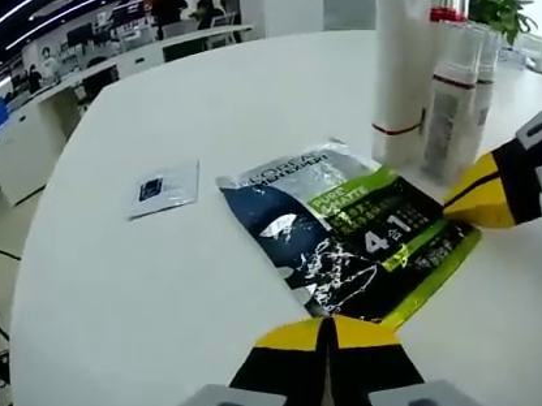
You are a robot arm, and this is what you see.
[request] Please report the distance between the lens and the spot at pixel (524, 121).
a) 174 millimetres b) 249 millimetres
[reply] b)
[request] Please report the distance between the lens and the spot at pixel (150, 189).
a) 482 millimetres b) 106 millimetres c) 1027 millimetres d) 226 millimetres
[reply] d)
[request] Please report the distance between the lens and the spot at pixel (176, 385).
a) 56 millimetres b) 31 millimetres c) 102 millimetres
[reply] c)
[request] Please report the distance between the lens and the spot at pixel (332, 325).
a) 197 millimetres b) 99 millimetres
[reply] b)
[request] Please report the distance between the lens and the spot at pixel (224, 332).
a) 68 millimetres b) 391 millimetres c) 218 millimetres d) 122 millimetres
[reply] d)
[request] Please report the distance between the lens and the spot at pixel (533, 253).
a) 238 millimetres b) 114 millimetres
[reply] b)
